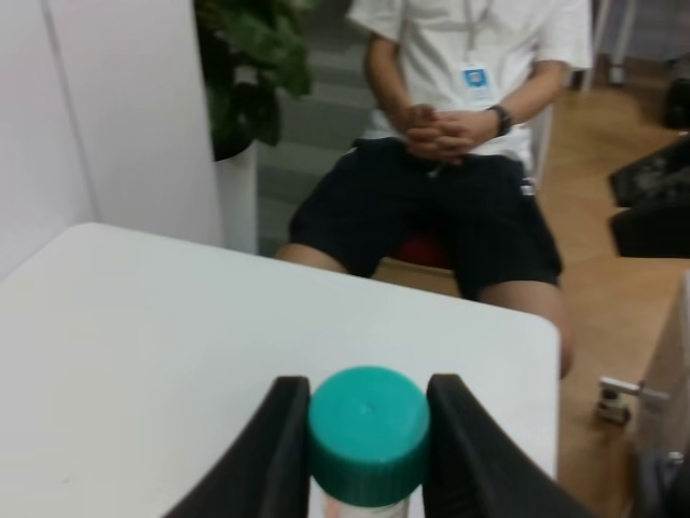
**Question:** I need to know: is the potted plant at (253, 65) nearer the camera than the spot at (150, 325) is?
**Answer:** No.

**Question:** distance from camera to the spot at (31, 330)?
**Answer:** Roughly 63.1 cm.

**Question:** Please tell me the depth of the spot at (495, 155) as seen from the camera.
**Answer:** Roughly 114.3 cm.

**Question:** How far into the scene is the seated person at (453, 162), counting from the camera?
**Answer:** Roughly 110.4 cm.

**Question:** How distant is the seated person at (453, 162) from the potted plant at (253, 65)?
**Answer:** Roughly 43.1 cm.

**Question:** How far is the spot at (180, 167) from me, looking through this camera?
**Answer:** Roughly 95.9 cm.

